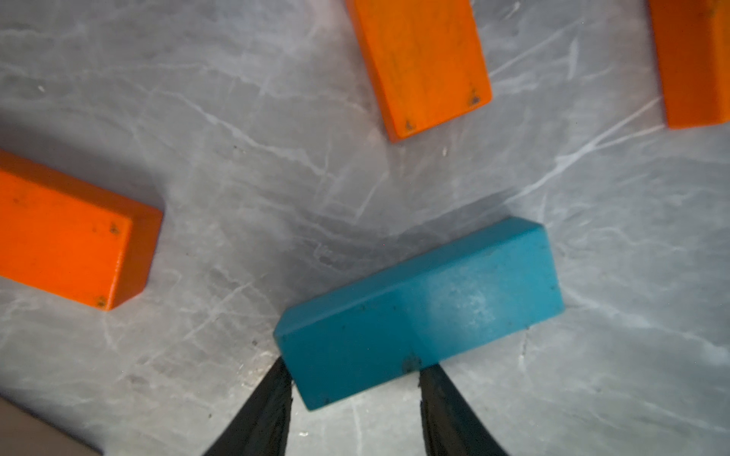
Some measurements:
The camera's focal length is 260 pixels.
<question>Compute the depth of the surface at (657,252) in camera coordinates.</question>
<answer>97 mm.</answer>
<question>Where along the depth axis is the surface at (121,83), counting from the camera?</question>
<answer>81 mm.</answer>
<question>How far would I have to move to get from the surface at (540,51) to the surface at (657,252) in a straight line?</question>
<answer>84 mm.</answer>
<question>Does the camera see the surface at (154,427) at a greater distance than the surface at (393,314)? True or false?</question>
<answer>True.</answer>
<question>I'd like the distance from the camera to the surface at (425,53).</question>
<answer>70 mm.</answer>
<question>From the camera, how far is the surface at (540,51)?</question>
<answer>83 mm.</answer>
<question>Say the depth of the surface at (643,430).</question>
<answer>111 mm.</answer>
